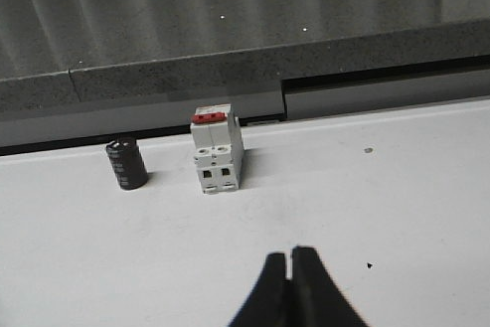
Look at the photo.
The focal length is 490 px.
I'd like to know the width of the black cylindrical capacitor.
Around 1.1 inches.

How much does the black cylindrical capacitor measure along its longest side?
Around 2.0 inches.

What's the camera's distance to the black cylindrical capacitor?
Around 18.8 inches.

